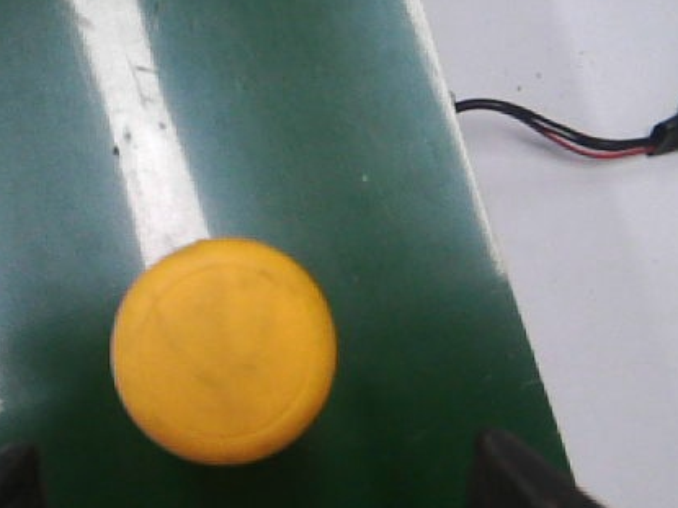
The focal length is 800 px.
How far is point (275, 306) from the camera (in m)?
0.137
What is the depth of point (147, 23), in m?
0.211
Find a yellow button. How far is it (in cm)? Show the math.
Pixel: (221, 338)
Edge pixels: (111, 351), (335, 351)
Size in the image = 335 - 111 = 224 px
Physical size: about 3.9 cm
Depth = focal length * physical size / size in the image = 800 * 3.9 / 224 = 13.9 cm
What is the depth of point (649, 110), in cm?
28.7
